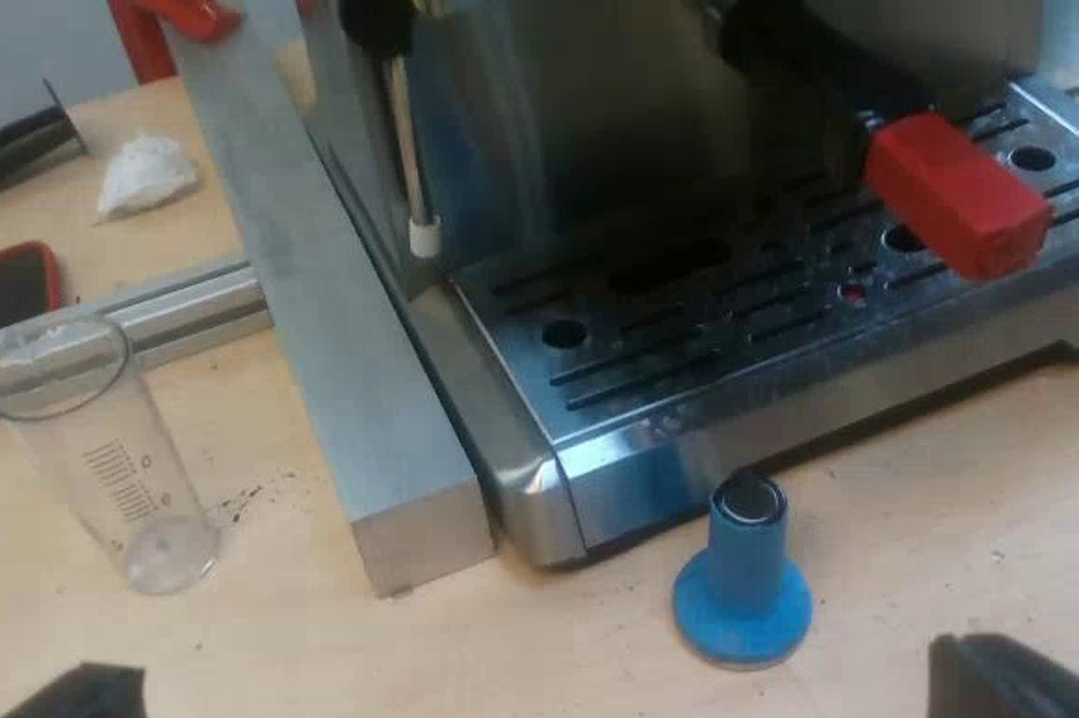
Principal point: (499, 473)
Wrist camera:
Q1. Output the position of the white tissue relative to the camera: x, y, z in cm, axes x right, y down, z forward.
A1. [-20.0, -17.0, 64.3]

